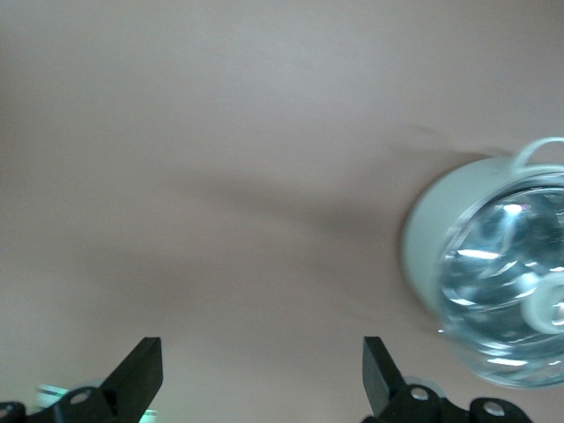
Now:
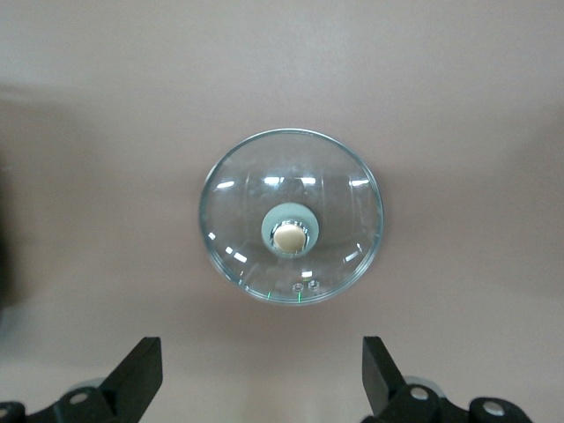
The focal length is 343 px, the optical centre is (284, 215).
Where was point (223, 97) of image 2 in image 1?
[114, 56]
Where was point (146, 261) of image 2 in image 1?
[16, 184]
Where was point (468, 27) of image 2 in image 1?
[324, 58]
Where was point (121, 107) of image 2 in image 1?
[17, 35]
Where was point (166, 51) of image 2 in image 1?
[70, 0]
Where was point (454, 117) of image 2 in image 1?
[303, 127]
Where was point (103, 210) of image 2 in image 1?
out of view
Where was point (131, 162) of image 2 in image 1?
[19, 89]
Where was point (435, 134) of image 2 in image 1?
[286, 137]
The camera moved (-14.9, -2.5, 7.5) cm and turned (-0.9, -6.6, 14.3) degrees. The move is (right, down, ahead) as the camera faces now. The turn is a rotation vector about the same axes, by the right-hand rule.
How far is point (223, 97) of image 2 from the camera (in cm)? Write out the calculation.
Match in image 1: (114, 56)
Lens distortion: small
Corrected for the turn = (114, 56) rotated by (0.9, 6.6, -14.3) degrees = (127, 98)
Parallax in x = 127 - 223 = -96 px
Pixels from centre = 127 - 284 = -157 px
Depth = (focal length * move right - pixels from centre * move ahead) / parallax = (343 * (-14.9) - (-157) * 7.5) / (-96) = (-5110.7 - (-1177.5)) / (-96) = -3933.2 / (-96) = 41.0 cm
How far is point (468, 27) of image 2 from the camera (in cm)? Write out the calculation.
Match in image 1: (324, 58)
Lens distortion: small
Corrected for the turn = (324, 58) rotated by (0.9, 6.6, -14.3) degrees = (323, 39)
Parallax in x = 323 - 468 = -145 px
Pixels from centre = 323 - 284 = 39 px
Depth = (focal length * move right - pixels from centre * move ahead) / parallax = (343 * (-14.9) - 39 * 7.5) / (-145) = (-5110.7 - 292.5) / (-145) = -5403.2 / (-145) = 37.3 cm
